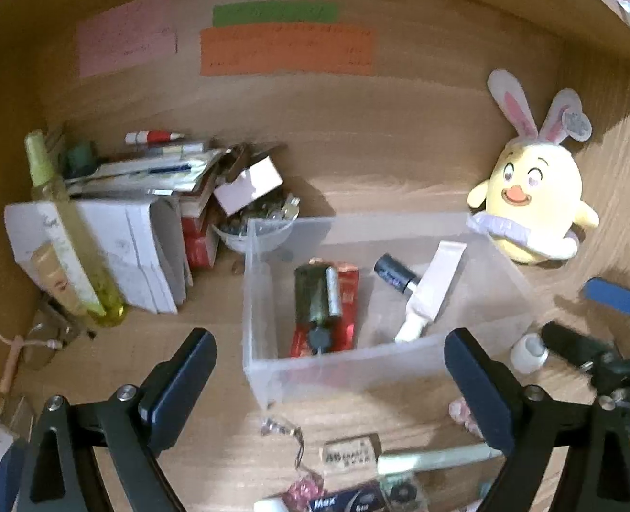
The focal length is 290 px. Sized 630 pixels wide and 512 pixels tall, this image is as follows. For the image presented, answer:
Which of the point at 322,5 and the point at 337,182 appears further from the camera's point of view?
the point at 337,182

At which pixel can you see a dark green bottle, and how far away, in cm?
[313, 297], 24.7 cm

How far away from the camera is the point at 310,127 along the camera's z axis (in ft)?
1.138

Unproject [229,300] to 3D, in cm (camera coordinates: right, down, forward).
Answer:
(-9.5, 4.9, 31.2)

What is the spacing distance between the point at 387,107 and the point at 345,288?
0.779 feet

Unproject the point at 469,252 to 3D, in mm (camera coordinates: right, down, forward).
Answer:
(189, -3, 324)

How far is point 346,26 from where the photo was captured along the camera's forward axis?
26.4 centimetres

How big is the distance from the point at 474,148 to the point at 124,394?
1.574ft

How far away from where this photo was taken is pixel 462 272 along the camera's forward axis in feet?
1.128

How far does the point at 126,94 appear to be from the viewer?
0.276 meters

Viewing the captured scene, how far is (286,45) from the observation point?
276 millimetres

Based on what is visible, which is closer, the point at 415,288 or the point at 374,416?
the point at 374,416

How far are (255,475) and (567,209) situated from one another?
0.444m

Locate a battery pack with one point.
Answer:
(353,506)

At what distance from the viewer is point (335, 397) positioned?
0.754 ft

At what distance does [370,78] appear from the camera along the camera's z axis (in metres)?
0.311

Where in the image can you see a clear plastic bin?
(355, 373)

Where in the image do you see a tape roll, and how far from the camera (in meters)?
(528, 354), 0.225 meters

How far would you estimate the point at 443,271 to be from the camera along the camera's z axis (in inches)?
11.73

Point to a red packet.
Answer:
(347, 285)

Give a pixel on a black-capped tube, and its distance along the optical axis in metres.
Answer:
[392,272], 0.314 metres

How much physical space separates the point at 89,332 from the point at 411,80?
1.627ft

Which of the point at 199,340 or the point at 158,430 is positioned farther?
the point at 199,340
